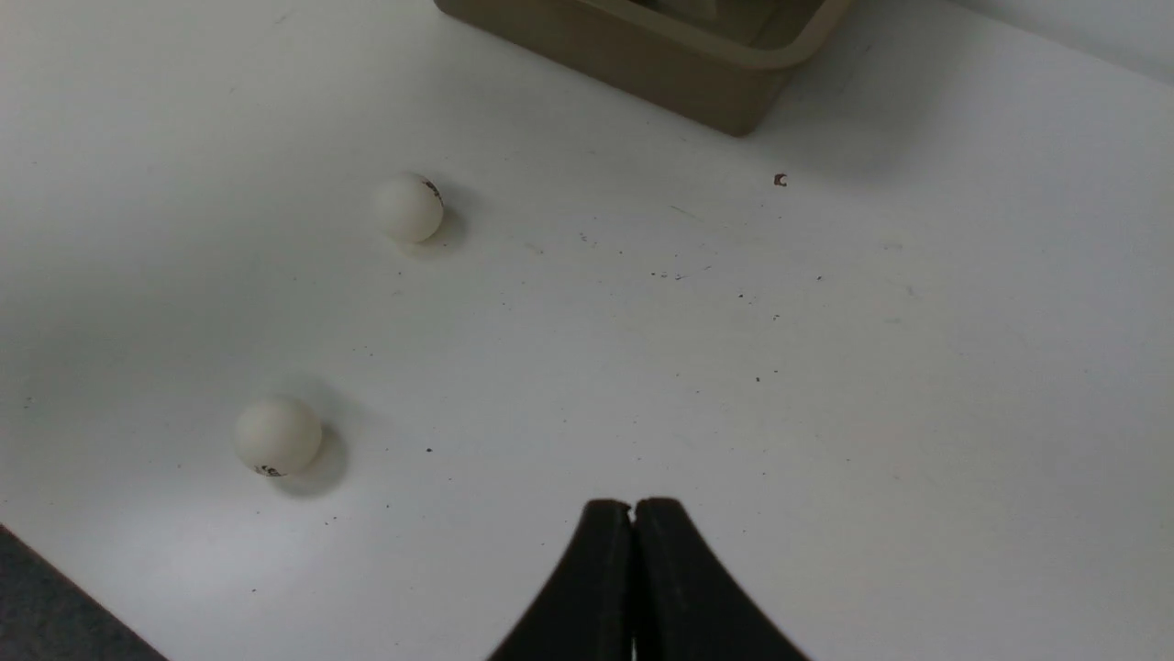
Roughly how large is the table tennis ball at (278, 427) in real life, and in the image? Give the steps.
True span ≈ 3.9 cm
Edges: (278, 397), (278, 476)
Apparent span = 476 - 397 = 79 px
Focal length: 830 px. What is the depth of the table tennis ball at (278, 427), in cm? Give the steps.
Depth = focal length × true span / apparent span = 830 × 3.9 / 79 = 41.0 cm
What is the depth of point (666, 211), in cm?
50.3
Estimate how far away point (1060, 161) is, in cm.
51.9
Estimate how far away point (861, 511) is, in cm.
41.7
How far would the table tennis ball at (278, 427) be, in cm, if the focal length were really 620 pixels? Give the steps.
Depth = focal length × true span / apparent span = 620 × 3.9 / 79 = 30.6 cm
